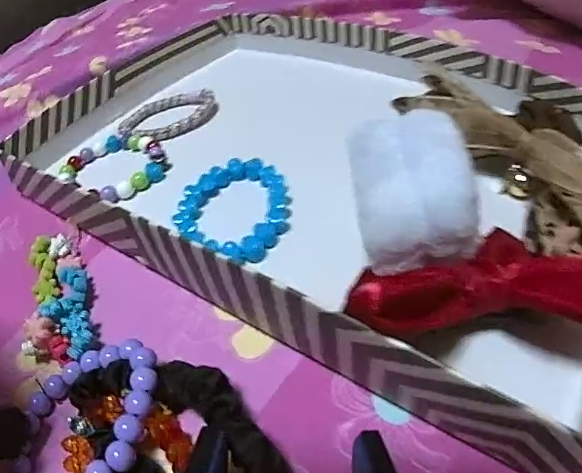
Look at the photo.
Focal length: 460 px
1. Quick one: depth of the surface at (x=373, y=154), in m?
about 0.182 m
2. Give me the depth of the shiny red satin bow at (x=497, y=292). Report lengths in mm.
about 137 mm
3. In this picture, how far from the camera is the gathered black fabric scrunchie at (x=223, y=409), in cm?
about 12.6 cm
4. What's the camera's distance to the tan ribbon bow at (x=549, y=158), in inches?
about 7.2 in
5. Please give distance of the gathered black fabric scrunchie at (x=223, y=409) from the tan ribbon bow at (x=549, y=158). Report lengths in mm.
about 175 mm
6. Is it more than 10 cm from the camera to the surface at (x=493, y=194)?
yep
